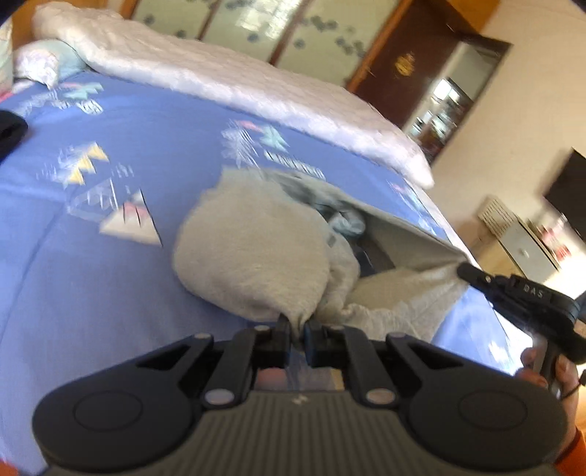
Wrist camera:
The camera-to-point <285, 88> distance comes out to 92 cm.
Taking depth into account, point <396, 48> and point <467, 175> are 135 cm apart.
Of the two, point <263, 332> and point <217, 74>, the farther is point <217, 74>.
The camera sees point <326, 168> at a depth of 73 cm.
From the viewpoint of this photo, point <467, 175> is 187 cm away.
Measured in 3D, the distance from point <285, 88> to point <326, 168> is 47 cm.
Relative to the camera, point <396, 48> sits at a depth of 190 cm.
